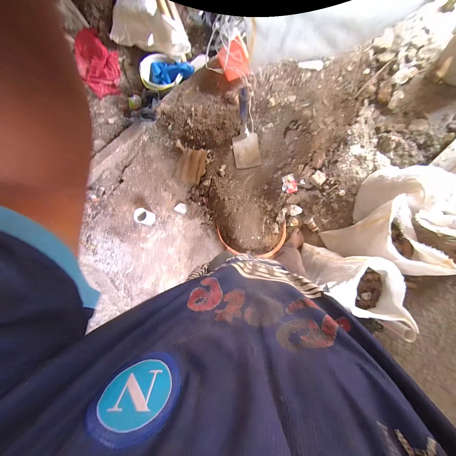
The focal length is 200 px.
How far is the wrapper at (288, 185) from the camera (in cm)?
128.2
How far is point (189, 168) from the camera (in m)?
1.360
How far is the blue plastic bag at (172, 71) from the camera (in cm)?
128.2
